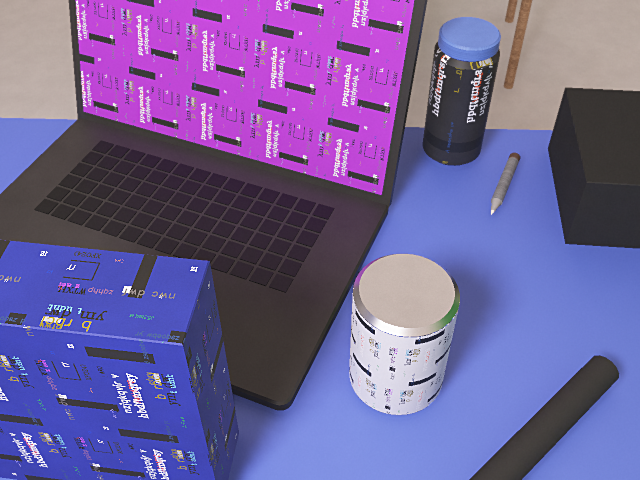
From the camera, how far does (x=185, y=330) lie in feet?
1.25

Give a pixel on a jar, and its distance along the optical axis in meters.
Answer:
[461, 90], 0.689 meters

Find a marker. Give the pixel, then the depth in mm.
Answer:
(504,181), 731 mm

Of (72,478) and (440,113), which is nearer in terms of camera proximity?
(72,478)

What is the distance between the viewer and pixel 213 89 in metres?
0.72

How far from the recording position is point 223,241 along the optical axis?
675 mm

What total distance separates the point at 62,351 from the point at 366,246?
1.096 ft

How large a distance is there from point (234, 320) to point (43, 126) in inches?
14.11

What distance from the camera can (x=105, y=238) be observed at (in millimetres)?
680

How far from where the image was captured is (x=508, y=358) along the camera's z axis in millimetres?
603

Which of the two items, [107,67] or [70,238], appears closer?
[70,238]

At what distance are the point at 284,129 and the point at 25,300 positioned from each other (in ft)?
1.20

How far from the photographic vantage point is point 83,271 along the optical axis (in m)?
0.41

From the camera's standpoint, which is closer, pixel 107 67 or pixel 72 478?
pixel 72 478

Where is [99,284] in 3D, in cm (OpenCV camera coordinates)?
(-12.0, 2.4, 40.2)

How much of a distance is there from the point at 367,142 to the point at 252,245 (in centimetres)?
14.2

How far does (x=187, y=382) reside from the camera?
15.80 inches

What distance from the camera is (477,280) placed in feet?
2.16

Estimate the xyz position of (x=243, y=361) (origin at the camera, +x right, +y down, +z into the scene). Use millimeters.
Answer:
(-61, 96, 588)
